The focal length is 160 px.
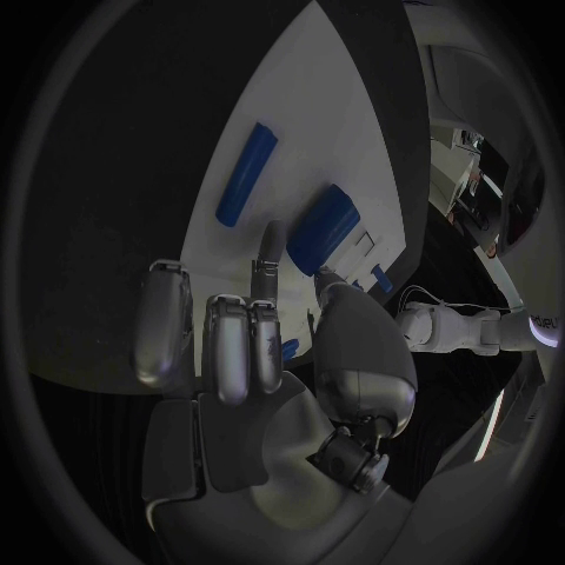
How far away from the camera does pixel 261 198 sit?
4.02 inches

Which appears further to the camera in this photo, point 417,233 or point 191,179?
point 417,233

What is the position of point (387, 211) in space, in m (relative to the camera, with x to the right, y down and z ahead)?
(0.146, -0.075, 0.175)

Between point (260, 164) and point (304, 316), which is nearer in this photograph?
point (260, 164)

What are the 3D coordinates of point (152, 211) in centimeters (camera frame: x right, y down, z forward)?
(-7.9, -3.5, 7.7)

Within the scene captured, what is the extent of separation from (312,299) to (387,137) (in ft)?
0.62

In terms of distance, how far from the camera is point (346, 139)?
0.311 feet

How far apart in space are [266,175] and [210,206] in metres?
0.04

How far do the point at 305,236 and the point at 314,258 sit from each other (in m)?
0.02

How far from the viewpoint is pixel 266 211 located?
0.11 m

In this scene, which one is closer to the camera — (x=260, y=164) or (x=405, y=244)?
(x=260, y=164)

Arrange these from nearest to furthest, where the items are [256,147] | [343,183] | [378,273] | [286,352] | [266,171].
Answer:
1. [256,147]
2. [266,171]
3. [343,183]
4. [378,273]
5. [286,352]

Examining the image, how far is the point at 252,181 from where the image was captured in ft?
0.25

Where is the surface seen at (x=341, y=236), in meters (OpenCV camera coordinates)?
(0.049, -0.028, 0.114)

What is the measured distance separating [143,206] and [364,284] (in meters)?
0.33

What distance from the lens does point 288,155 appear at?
0.09 m

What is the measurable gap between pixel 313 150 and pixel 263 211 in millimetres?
50

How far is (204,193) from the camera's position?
0.271ft

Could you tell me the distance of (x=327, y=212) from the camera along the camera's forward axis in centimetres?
10.9

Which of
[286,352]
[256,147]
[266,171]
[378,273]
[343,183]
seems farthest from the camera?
[286,352]

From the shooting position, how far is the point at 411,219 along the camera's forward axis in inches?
8.96

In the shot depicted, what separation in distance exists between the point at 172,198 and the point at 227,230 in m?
0.04

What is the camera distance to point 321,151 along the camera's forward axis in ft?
0.31
